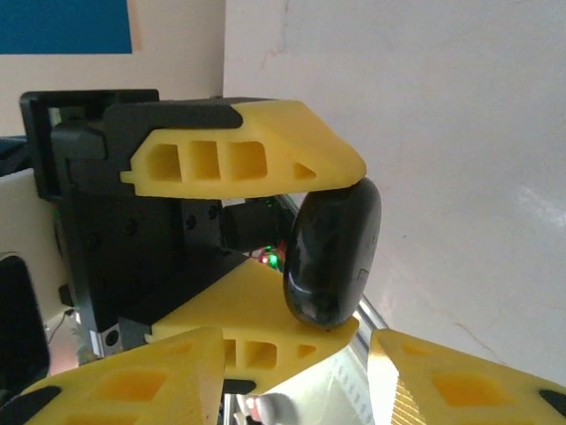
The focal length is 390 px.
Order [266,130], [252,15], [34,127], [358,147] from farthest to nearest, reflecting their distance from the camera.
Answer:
[252,15] > [358,147] > [34,127] > [266,130]

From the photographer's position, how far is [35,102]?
0.12m

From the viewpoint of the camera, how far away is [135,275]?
14.2cm

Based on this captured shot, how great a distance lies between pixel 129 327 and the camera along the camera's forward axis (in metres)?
0.14

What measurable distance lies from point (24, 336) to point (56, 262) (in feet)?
0.12

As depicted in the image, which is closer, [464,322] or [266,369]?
[266,369]

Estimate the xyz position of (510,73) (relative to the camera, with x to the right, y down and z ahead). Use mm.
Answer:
(116, -71, 194)

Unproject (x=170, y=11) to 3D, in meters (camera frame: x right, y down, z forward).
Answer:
(-0.172, -0.308, 0.592)

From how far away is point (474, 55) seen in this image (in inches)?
8.27

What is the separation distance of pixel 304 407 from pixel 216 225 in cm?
45.5

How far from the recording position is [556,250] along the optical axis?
188 mm

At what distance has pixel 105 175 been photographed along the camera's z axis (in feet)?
0.37

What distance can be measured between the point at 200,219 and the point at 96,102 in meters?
0.06

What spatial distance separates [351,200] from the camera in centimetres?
10.3

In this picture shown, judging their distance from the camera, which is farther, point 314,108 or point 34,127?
point 314,108

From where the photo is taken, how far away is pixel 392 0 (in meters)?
0.26

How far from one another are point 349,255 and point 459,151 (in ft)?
0.54

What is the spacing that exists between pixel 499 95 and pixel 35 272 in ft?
0.73

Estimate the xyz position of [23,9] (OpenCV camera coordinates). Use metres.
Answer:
(-0.346, -0.271, 0.519)

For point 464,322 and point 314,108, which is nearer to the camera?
point 464,322

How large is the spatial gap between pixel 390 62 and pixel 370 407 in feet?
1.03

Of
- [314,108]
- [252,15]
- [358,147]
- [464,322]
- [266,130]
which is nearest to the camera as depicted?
[266,130]

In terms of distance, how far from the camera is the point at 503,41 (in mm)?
194
